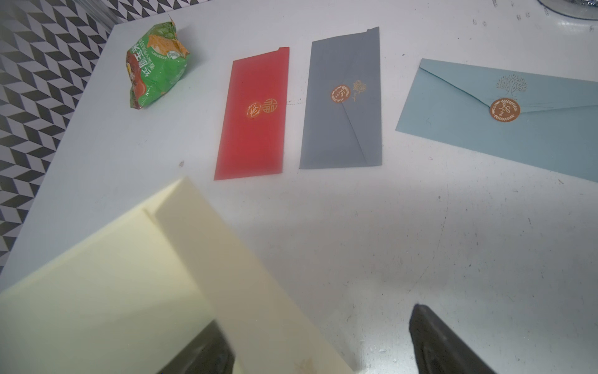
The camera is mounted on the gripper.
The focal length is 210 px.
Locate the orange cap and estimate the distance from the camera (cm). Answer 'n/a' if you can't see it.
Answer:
n/a
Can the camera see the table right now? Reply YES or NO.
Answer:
YES
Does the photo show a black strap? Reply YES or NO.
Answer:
NO
